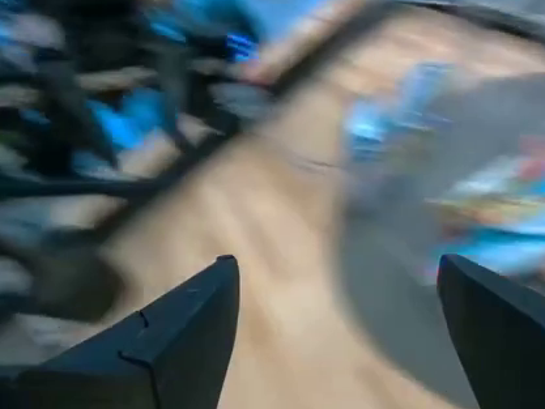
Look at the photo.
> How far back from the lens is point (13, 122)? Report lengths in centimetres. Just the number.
30.9
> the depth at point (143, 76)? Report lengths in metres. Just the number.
0.319
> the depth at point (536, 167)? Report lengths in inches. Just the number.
14.8
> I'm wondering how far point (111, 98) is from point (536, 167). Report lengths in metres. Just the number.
0.371
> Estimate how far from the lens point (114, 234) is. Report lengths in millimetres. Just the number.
691
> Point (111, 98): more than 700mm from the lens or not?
Nope
